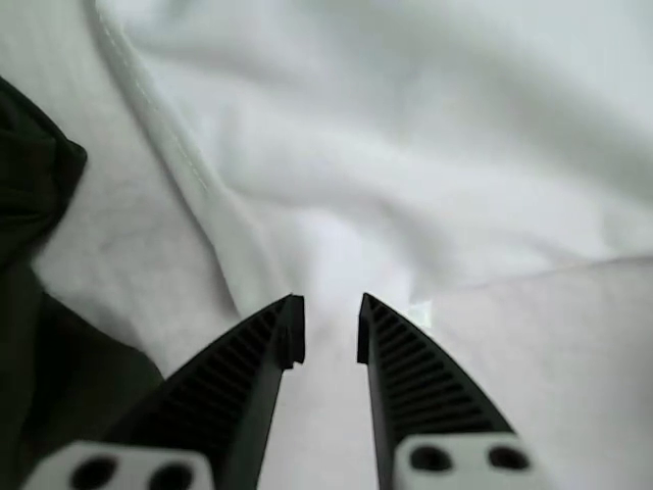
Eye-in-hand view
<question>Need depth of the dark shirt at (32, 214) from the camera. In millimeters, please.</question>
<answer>~153 millimeters</answer>
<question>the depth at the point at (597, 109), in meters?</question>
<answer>~0.142 meters</answer>
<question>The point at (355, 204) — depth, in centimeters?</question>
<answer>~15.5 centimeters</answer>
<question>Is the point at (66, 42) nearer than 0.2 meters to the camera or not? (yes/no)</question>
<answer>Yes</answer>
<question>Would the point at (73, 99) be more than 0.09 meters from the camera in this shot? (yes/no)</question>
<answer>Yes</answer>
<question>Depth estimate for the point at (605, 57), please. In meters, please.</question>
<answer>~0.136 meters</answer>
